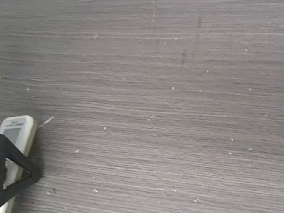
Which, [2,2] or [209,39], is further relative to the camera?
[2,2]

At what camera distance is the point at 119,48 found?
38.9 cm

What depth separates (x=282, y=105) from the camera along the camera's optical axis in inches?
11.42

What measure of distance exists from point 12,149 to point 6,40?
0.209 meters

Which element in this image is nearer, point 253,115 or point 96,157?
point 253,115

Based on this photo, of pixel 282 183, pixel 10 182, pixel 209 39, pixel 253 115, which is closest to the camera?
pixel 282 183

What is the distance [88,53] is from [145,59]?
8.1 cm

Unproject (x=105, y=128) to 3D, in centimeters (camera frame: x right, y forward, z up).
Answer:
(-4.3, 35.3, -2.7)

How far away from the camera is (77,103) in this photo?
379mm

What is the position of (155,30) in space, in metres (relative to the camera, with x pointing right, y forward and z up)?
(0.020, 0.380, 0.088)

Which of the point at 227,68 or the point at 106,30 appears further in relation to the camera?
the point at 106,30

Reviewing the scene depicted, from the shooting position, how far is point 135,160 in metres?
0.324

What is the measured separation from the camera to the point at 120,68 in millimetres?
376

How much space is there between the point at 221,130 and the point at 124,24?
0.191m

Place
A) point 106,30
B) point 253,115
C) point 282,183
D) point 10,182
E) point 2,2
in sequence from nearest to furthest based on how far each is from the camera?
point 282,183 → point 253,115 → point 10,182 → point 106,30 → point 2,2

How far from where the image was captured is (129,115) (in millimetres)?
348

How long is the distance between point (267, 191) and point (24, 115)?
304 mm

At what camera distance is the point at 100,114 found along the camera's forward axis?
0.362 m

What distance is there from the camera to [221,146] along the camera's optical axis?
11.67 inches

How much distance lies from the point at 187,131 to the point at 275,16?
165 mm

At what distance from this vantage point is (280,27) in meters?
0.324

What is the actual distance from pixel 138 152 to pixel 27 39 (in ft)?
0.784

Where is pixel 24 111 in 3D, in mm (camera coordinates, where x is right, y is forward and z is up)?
(-151, 403, -10)
